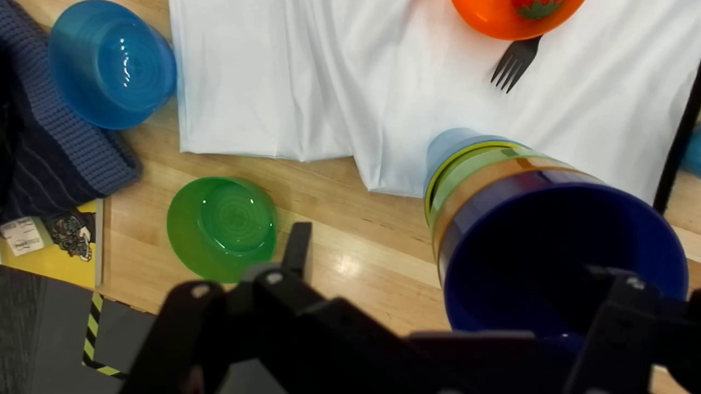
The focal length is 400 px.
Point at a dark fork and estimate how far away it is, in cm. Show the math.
Pixel: (515, 62)
Opposite edges: (505, 52), (527, 67)
Size in pixels = √((527 − 505)² + (67 − 52)²) = 27 px
True size ≈ 2.6 cm
Distance from the camera = focal length × true size / size in pixels = 400 × 2.6 / 27 = 38.5 cm
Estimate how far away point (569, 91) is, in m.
0.378
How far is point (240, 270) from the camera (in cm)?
45.1
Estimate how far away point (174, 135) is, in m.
0.444
